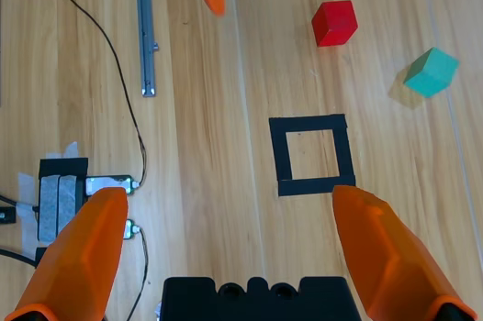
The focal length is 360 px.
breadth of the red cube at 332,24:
57 mm
